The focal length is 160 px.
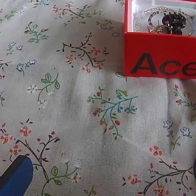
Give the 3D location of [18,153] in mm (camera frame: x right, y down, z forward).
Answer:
(-72, 49, 154)

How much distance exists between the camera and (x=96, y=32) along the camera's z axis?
8.89 inches

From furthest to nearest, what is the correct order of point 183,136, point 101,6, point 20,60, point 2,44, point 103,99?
point 101,6 → point 2,44 → point 20,60 → point 103,99 → point 183,136

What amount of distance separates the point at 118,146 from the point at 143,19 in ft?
0.43

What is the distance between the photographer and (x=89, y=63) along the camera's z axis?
7.91 inches

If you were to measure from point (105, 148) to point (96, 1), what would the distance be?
223 mm

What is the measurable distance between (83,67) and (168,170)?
13.1cm

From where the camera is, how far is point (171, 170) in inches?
5.52

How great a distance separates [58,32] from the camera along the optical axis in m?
0.24

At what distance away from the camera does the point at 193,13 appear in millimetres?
189

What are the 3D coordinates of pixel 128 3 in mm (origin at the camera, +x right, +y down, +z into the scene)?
(34, -109, 196)

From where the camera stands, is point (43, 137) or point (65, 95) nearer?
point (43, 137)

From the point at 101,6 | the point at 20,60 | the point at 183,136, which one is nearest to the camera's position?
the point at 183,136

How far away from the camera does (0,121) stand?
0.17m

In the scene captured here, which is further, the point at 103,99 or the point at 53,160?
the point at 103,99

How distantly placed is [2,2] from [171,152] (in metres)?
0.37

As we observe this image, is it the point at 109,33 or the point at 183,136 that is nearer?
the point at 183,136

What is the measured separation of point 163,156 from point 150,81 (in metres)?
0.08

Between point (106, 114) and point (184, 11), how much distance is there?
15.3 centimetres

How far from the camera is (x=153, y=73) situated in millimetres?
187

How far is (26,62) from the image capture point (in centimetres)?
20.7

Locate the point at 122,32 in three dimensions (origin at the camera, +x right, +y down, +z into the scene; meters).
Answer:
(0.031, -0.083, 0.231)

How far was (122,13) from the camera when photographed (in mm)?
247
